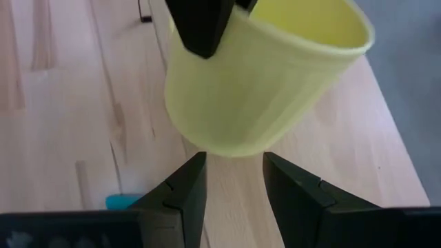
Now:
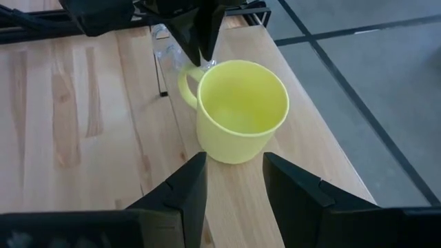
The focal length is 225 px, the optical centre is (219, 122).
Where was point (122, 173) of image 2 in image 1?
[85, 125]
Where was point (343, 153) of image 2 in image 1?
[398, 134]
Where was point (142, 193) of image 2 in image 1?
[113, 157]
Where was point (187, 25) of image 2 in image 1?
moved
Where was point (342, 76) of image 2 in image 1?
hidden
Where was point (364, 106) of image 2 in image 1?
hidden
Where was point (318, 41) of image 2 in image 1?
out of view
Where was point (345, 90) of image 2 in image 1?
hidden
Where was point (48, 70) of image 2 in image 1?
out of view
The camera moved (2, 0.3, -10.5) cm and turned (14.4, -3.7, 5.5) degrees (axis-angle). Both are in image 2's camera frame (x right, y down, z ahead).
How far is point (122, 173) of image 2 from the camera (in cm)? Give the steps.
In image 1: (85, 125)
Lens distortion: small
With the camera's turn undone = (85, 125) rotated by (-14.4, 3.7, -5.5) degrees = (102, 194)
Shift in y = 194 - 173 = 21 px
Pixels from centre = 194 - 122 = 72 px
Depth = (focal length × move down - pixels from centre × move ahead) / shift = (225 × 0.3 - 72 × (-10.5)) / 21 = (67.5 - (-756)) / 21 = 823.5 / 21 = 39.2 cm
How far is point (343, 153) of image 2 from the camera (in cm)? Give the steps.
In image 1: (398, 134)
Lens distortion: small
With the camera's turn undone = (398, 134) rotated by (-14.4, 3.7, -5.5) degrees = (434, 175)
Shift in x = 434 - 343 = 91 px
Pixels from centre = 434 - 219 = 215 px
Depth = (focal length × move right - pixels from centre × move ahead) / shift = (225 × 2 - 215 × (-10.5)) / 91 = (450 - (-2257.5)) / 91 = 2707.5 / 91 = 29.8 cm
